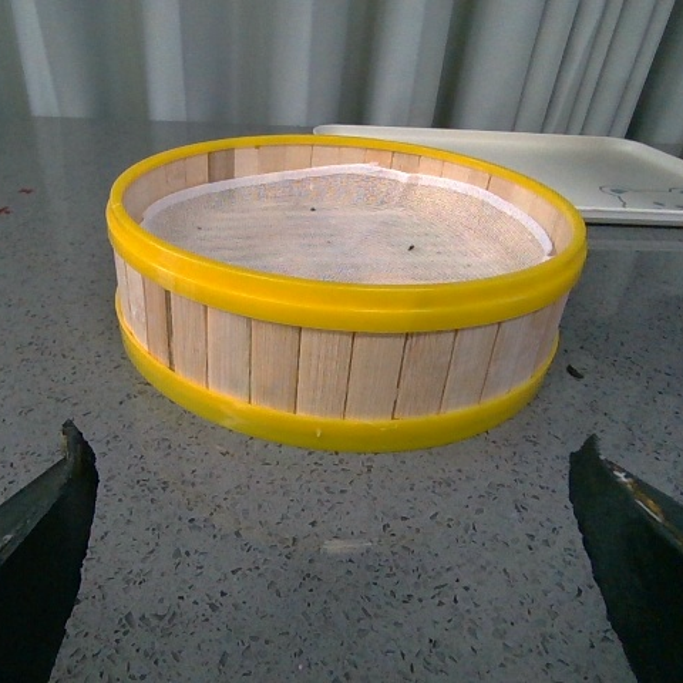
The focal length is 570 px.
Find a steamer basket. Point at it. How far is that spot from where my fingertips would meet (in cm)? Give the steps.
Where the fingertips would meet: at (326, 469), depth: about 10.2 cm
Steamer basket: at (310, 363), depth: about 19.4 cm
Forward = object depth - fingertip depth = 19.4 - 10.2 = 9.2 cm
Right of the fingertips: about 0.3 cm
Down from the fingertips: about -1.7 cm
Distance = sqrt(forward^2 + right^2 + down^2) = sqrt(9.2^2 + 0.3^2 + (-1.7)^2) = 9.4 cm
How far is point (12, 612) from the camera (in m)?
0.073
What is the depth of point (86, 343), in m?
0.265
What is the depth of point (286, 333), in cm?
19.0
